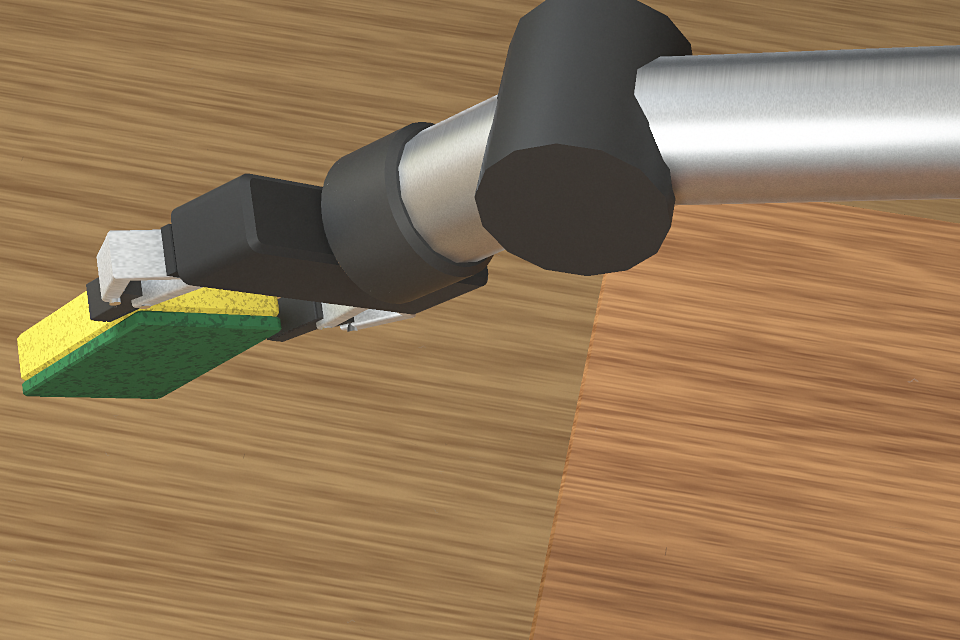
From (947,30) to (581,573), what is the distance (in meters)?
1.455

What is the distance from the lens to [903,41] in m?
2.420

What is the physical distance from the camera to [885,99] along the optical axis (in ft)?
2.656

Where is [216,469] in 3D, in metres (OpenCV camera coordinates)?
(-0.229, 0.130, 2.078)

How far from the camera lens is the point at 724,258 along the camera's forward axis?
48.03 inches

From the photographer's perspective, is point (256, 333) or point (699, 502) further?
point (699, 502)

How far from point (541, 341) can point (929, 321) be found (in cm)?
99.0

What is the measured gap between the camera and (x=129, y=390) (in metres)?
1.053

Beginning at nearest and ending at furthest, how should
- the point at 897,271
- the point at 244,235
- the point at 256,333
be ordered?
the point at 244,235 → the point at 256,333 → the point at 897,271

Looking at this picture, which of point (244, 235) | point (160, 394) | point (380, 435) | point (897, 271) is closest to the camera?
point (244, 235)

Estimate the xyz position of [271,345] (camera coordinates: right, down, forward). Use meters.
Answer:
(-0.188, 0.023, 2.163)

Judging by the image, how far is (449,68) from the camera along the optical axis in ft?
7.811

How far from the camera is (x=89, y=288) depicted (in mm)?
963

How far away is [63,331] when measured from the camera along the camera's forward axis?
3.300 feet

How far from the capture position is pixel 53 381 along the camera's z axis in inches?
40.11

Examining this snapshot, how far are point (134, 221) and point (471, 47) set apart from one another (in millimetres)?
394

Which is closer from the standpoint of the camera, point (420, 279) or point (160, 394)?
point (420, 279)

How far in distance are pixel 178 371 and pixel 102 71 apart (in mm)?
1380

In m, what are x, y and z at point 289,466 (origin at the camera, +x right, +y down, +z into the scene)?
(-0.166, 0.127, 2.082)

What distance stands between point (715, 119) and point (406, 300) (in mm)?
159

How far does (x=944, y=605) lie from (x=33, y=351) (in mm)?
427

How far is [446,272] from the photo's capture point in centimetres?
89.5

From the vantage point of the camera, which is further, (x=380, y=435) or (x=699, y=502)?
(x=380, y=435)
